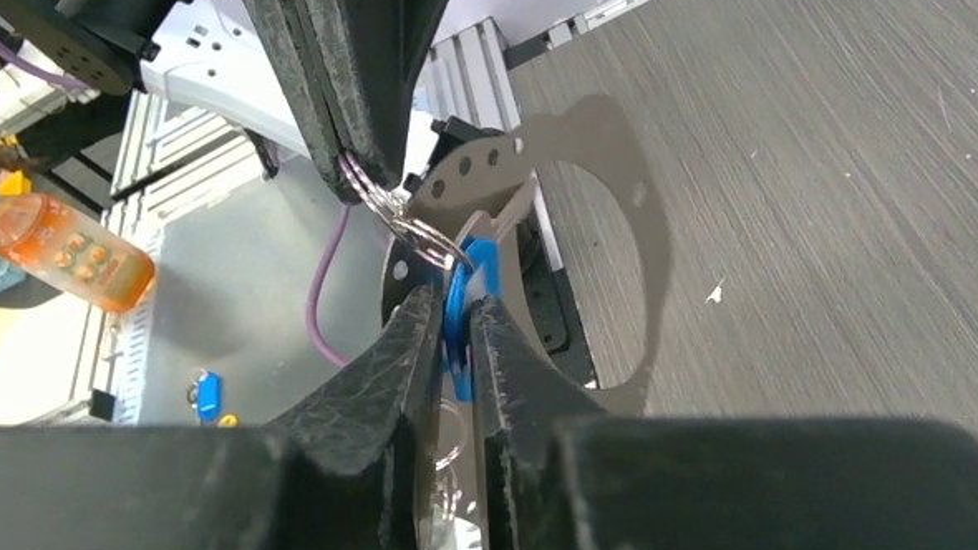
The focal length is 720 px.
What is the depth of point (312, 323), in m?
0.66
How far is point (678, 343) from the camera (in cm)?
50.1
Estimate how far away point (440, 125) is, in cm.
49.4
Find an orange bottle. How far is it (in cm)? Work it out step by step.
Pixel: (55, 242)
Edge pixels: (37, 275), (74, 209)
Span in the image = √((74 - 37)² + (275 - 209)²) = 76 px
True span ≈ 7.6 cm
Depth = focal length · true span / span in the image = 720 · 7.6 / 76 = 72.0 cm
